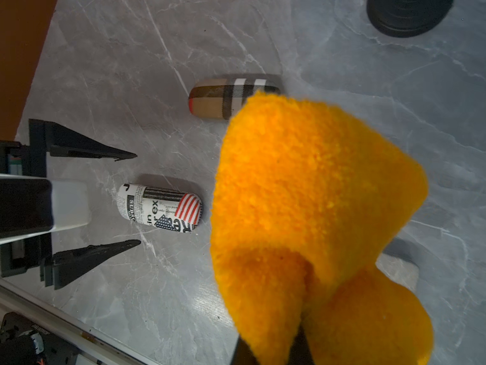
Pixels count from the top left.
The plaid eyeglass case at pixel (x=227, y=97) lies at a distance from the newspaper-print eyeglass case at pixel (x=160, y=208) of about 196 millimeters.
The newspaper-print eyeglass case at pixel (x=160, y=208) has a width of 60 millimeters.
